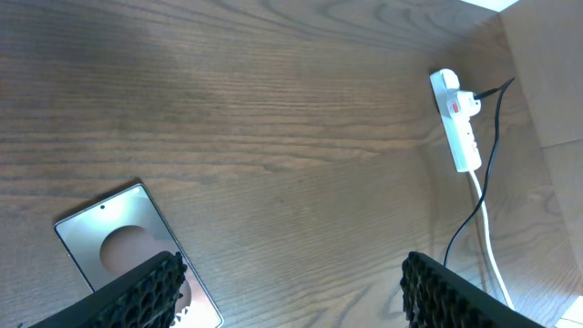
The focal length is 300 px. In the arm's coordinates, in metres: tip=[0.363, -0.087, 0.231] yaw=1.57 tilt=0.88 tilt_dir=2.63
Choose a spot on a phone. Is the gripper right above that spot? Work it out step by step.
Phone: pixel (116, 233)
Where the gripper would land: (169, 254)
Gap right in the image ≈ -0.049 m
Gap up in the image ≈ 0.018 m
Image right, in the arm's axes = (cos(yaw), sin(yaw)) = (cos(1.57), sin(1.57)) = (0.001, 1.000)
Image up, in the arm's axes = (-sin(yaw), cos(yaw)) = (-1.000, 0.001)
Move = gap right × image right + gap up × image up = -0.049 × (0.001, 1.000) + 0.018 × (-1.000, 0.001) = (-0.018, -0.049) m
New position = tip + move = (0.363, -0.087) + (-0.018, -0.049) = (0.345, -0.136) m
Length of the move = √((-0.018)² + (-0.049)²) = 0.052 m
Lined up (within 0.02 m)? 0.052 ≥ 0.02, so no
